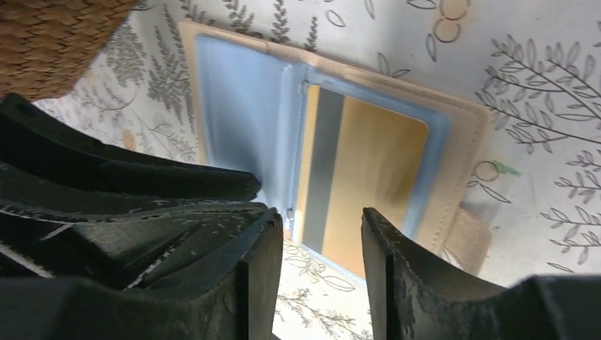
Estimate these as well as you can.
The estimated depth of the spot at pixel (411,66) from the camera is 5 in.
Of the spot at pixel (29,228) and the spot at pixel (139,110), the camera is farther from the spot at pixel (139,110).
Of the two, the spot at pixel (460,110) and the spot at pixel (374,177), the farther is the spot at pixel (374,177).
The actual distance between the spot at pixel (139,110) and the spot at pixel (411,66) is close to 9 in.
The direct distance between the spot at pixel (310,41) and the spot at pixel (450,164) works out to 3 in.
Measured from the camera, the spot at pixel (450,164) is 5 in away.
The spot at pixel (310,41) is at a depth of 6 in.
